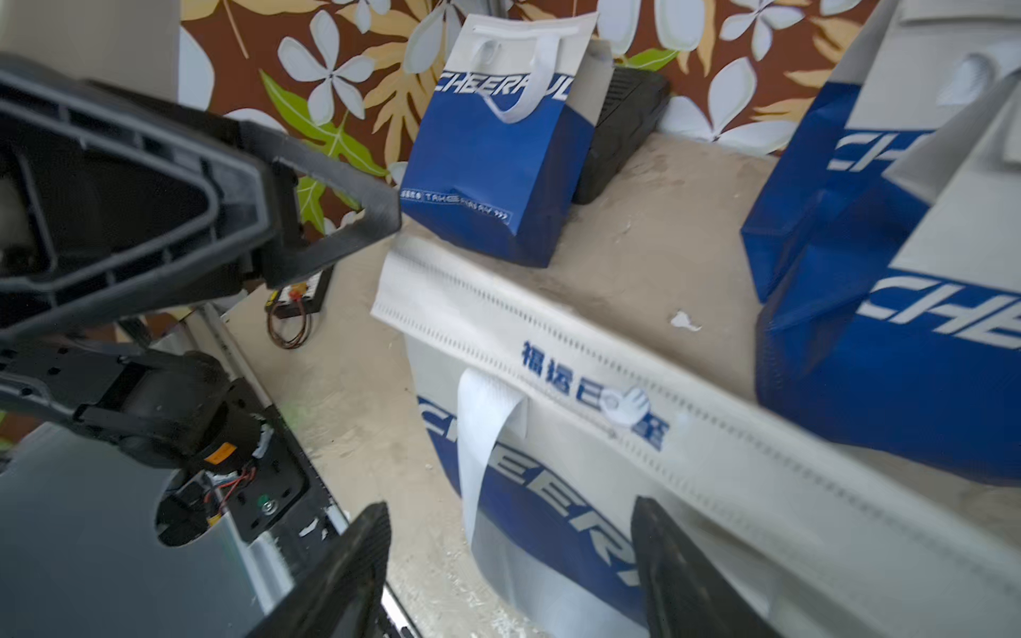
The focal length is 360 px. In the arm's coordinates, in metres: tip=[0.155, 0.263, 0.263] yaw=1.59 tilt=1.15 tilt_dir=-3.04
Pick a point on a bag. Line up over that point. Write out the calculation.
Bag: pixel (512, 114)
Where the gripper would land: (564, 595)
Gap right in the image ≈ -0.012 m
Gap up in the image ≈ 0.398 m
Image right, in the arm's axes = (cos(yaw), sin(yaw)) = (cos(1.59), sin(1.59)) = (-0.019, 1.000)
Image up, in the arm's axes = (-sin(yaw), cos(yaw)) = (-1.000, -0.019)
Move = gap right × image right + gap up × image up = -0.012 × (-0.019, 1.000) + 0.398 × (-1.000, -0.019) = (-0.398, -0.020) m
Goal = tip + move = (0.155, 0.263) + (-0.398, -0.020) = (-0.243, 0.243) m
Length of the move = √((-0.398)² + (-0.020)²) = 0.399 m
Lined up before moving (within 0.02 m)? 0.399 ≥ 0.02, so no
